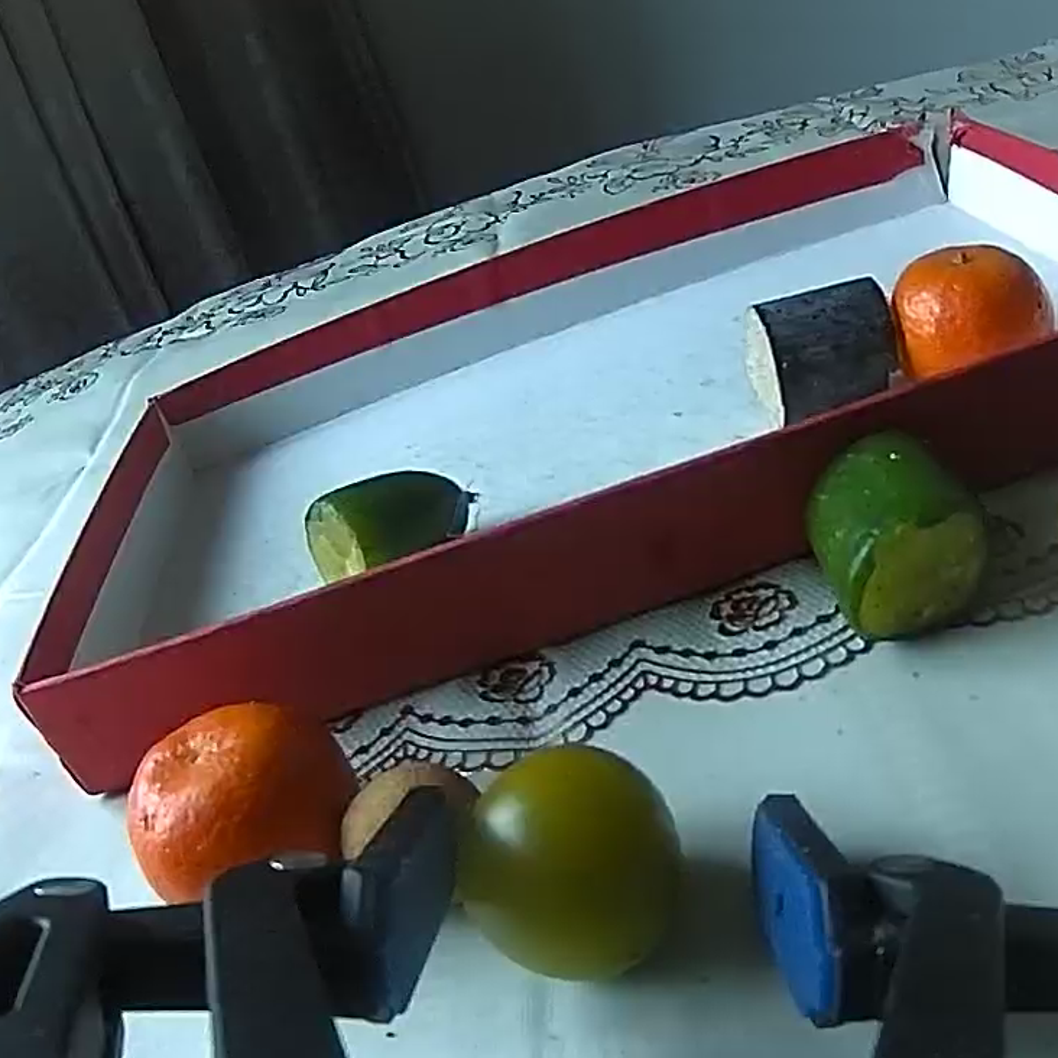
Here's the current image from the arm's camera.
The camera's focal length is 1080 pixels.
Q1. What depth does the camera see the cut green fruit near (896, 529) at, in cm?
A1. 19 centimetres

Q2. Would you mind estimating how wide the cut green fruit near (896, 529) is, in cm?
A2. 3 centimetres

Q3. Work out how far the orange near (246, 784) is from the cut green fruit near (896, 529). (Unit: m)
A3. 0.12 metres

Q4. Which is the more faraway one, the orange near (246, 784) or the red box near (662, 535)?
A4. the red box

